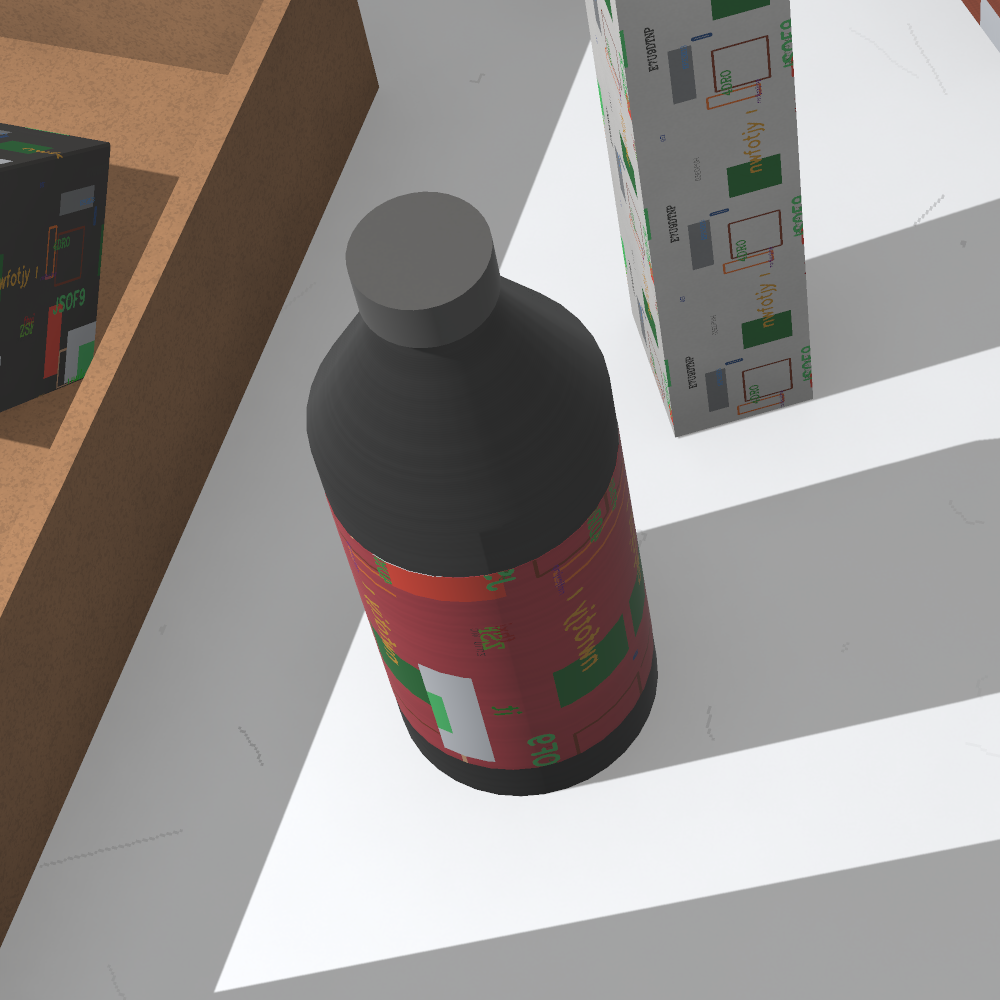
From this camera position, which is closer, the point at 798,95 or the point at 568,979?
the point at 568,979

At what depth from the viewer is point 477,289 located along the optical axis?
54.4cm

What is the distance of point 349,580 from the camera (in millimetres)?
722

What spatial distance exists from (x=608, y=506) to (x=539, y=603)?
27mm

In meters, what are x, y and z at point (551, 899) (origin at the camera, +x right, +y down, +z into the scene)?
(0.013, 0.098, 0.665)

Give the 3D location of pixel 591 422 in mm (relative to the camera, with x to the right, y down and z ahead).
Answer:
(20, -17, 582)

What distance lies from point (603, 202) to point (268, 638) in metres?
0.164

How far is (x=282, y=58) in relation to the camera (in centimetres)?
73.7

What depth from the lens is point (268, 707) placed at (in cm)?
70.4

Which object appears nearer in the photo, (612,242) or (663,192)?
(663,192)

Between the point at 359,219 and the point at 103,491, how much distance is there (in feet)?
0.474

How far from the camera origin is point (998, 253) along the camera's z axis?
0.751 metres

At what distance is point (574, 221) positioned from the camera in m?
0.777

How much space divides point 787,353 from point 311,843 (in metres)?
0.177

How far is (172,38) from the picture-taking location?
0.813 m

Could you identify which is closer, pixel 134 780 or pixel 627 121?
pixel 627 121

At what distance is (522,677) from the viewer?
2.067 ft
